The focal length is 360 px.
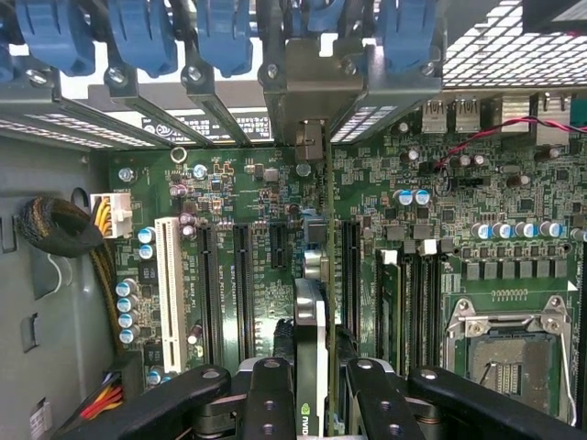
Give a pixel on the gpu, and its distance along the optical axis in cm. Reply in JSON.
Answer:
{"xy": [311, 315], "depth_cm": 13.4}

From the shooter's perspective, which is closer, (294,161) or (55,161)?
(55,161)

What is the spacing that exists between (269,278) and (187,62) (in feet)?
0.457

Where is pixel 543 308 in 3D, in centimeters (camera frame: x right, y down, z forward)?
(15.0, 5.0, 21.3)

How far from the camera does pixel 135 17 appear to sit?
0.077m

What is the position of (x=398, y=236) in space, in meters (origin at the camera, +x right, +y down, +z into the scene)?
(0.060, 0.007, 0.205)

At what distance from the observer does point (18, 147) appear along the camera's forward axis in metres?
0.144

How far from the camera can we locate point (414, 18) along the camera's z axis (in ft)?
0.259

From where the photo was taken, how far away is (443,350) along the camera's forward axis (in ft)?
0.703

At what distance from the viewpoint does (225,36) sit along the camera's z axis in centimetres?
8.0

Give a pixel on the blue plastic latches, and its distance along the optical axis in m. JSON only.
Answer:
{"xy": [138, 37], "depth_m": 0.079}

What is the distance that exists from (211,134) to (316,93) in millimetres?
88

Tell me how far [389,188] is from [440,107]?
0.050 meters

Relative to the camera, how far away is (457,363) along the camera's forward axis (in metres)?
0.215

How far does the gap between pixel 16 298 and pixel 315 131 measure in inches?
5.33

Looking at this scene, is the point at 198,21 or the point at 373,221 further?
the point at 373,221

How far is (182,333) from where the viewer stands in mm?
205

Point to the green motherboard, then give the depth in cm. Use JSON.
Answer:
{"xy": [229, 192], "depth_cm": 20.4}

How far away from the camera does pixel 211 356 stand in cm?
21.1

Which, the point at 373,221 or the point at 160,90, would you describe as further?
the point at 373,221
